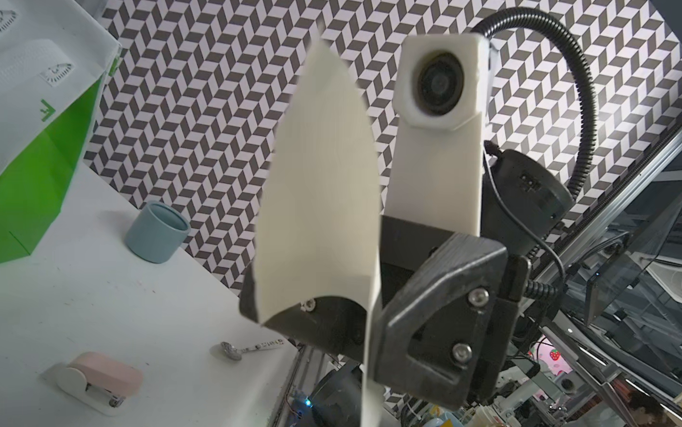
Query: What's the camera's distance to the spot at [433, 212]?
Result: Estimated at 15.6 centimetres.
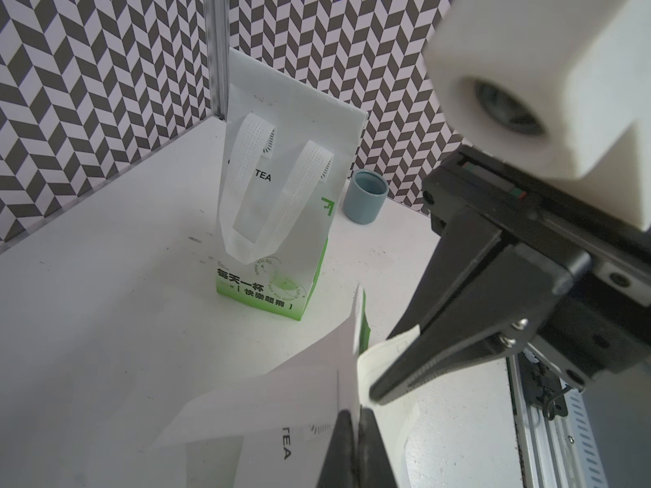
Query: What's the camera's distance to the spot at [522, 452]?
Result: Estimated at 34.8 centimetres.
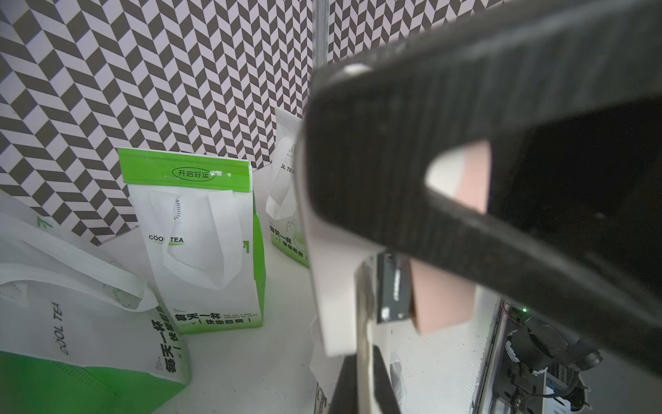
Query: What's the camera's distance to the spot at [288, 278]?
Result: Estimated at 45.7 centimetres.
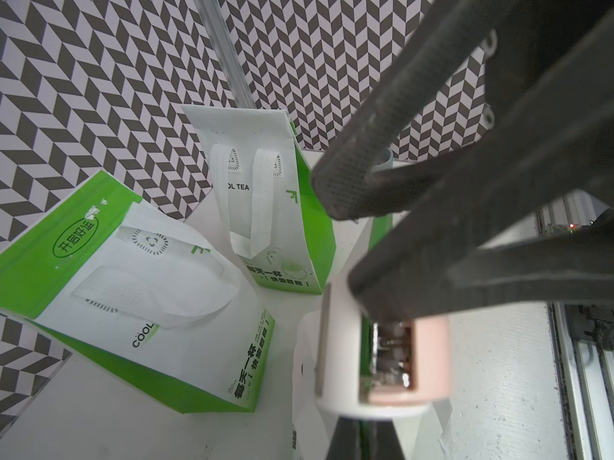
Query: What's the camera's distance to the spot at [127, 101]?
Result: Estimated at 50.9 centimetres.
